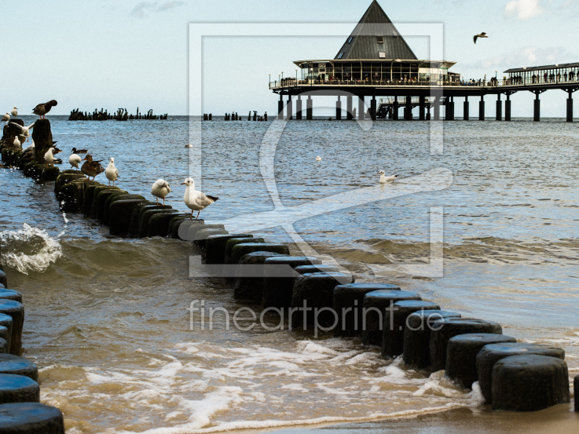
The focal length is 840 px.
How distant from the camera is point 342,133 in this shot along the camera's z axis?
77.1 meters

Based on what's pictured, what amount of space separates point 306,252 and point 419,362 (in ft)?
19.6

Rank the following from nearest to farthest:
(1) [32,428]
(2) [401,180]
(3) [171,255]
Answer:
(1) [32,428] → (3) [171,255] → (2) [401,180]

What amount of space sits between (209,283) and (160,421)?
4586 mm

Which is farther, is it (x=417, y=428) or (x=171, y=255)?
(x=171, y=255)

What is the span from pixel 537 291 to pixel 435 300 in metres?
1.34

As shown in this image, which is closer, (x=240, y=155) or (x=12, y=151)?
(x=12, y=151)

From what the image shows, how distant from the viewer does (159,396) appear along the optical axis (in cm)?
554

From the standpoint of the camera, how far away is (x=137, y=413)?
205 inches

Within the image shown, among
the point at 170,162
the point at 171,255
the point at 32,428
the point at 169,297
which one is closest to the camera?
the point at 32,428

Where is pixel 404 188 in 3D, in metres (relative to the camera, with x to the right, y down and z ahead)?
(3.15, -0.78, 23.07)

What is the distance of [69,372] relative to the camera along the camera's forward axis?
6.04 m

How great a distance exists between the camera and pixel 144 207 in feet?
42.4

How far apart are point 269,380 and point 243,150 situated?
39932 mm

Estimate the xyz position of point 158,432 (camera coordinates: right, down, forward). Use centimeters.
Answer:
(-74, 121, 485)

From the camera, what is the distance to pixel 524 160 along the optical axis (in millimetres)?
34828

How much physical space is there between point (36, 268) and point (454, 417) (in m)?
6.36

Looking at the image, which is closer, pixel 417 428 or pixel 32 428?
pixel 32 428

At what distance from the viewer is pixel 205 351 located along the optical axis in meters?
6.77

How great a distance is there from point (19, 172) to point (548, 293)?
65.9ft

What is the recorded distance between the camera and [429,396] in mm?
5449

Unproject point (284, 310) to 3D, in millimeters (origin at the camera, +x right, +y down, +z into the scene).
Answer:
(-51, 891, 8108)

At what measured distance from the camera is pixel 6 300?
20.3 ft
